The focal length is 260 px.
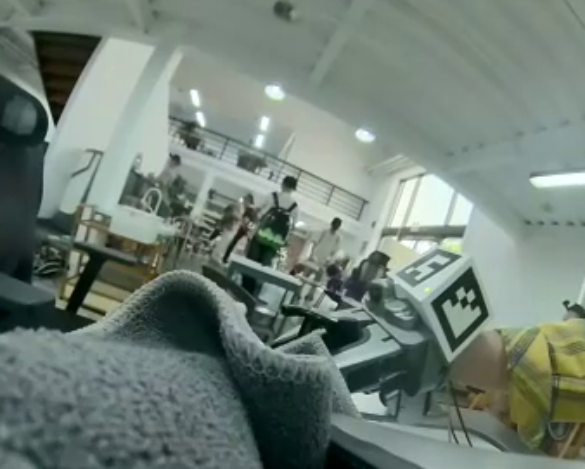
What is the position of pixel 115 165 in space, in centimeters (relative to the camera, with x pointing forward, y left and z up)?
(219.1, 165.4, 72.2)

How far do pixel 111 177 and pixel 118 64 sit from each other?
1.70 meters

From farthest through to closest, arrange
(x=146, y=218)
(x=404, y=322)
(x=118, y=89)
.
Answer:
1. (x=118, y=89)
2. (x=146, y=218)
3. (x=404, y=322)

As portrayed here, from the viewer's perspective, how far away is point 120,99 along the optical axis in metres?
2.92

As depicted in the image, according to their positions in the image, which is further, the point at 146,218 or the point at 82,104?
the point at 82,104

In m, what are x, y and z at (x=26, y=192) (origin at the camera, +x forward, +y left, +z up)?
(0.632, 0.863, 0.183)

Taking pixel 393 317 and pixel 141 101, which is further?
pixel 141 101

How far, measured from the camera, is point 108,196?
2180 mm

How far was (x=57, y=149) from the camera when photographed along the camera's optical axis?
223.3 cm

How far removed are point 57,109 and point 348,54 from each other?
4203mm

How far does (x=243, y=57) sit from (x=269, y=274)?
7.428ft

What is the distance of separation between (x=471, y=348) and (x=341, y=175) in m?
5.73

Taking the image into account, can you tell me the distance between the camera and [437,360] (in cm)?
19.5

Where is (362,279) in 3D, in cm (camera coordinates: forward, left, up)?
(315.8, -86.6, -53.5)

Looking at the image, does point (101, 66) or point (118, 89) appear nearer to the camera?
point (101, 66)

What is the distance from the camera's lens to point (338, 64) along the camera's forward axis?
2.48 m

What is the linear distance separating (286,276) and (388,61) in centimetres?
220.3

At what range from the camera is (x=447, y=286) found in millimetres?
198

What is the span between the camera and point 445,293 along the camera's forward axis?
0.20m

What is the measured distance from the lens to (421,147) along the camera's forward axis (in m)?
3.09

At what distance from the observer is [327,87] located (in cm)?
279.2

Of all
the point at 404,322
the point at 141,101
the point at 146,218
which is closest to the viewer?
the point at 404,322

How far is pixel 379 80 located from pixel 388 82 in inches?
3.43
